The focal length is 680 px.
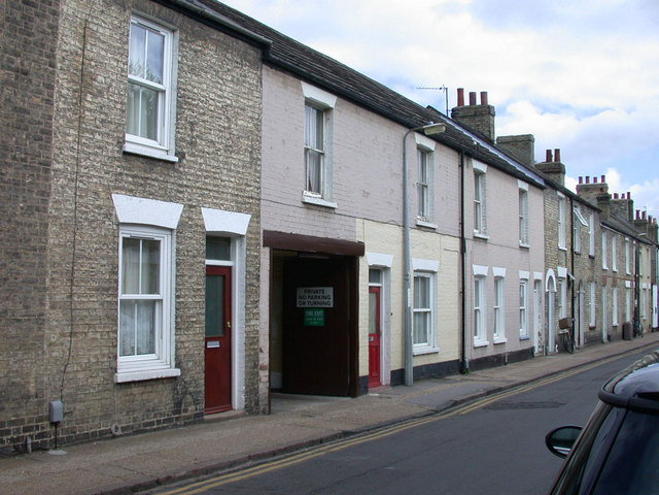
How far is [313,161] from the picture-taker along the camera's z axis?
13.7 metres

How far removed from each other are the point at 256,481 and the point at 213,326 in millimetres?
3972

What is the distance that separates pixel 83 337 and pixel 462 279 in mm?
12708

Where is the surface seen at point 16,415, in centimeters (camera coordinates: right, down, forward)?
(-364, 195, 788)

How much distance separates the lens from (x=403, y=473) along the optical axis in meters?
7.61

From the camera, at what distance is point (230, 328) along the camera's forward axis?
36.8 feet

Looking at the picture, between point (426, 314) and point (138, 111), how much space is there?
10.1 meters

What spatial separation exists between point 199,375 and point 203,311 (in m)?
0.97

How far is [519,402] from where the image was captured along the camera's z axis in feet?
44.8

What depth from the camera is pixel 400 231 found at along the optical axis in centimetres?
1622

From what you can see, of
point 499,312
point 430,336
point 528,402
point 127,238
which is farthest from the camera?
point 499,312

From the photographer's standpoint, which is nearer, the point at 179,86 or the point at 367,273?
the point at 179,86

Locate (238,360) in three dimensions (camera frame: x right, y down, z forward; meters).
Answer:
(-1.51, 1.87, 11.20)

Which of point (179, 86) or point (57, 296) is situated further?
point (179, 86)

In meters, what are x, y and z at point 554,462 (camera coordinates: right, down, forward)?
(2.69, 2.57, 8.09)

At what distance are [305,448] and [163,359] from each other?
2.43m

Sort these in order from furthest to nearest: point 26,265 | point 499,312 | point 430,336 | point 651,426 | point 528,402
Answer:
point 499,312
point 430,336
point 528,402
point 26,265
point 651,426

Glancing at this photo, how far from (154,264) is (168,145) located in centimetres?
179

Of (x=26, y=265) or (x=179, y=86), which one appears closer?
(x=26, y=265)

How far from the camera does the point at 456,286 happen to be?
19016 millimetres

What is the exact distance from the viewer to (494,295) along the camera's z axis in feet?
71.2

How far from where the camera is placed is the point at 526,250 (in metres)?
24.3

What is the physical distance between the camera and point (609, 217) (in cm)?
3997
